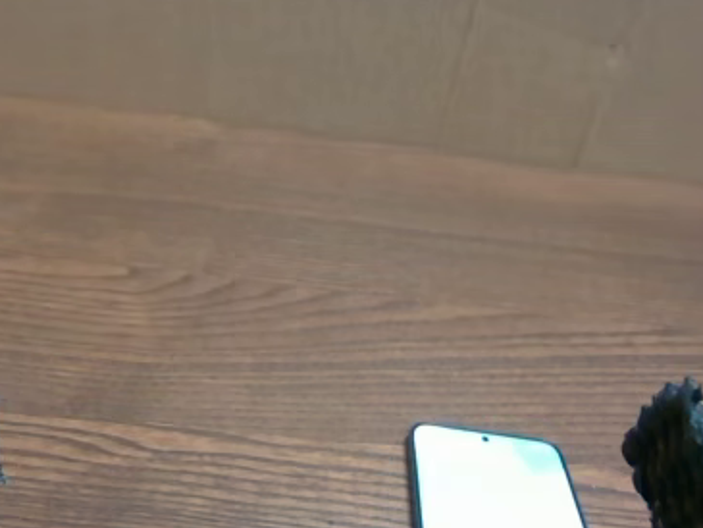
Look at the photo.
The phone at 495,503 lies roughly 22.6 centimetres from the fingertips.
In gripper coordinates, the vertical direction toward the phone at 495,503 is down.
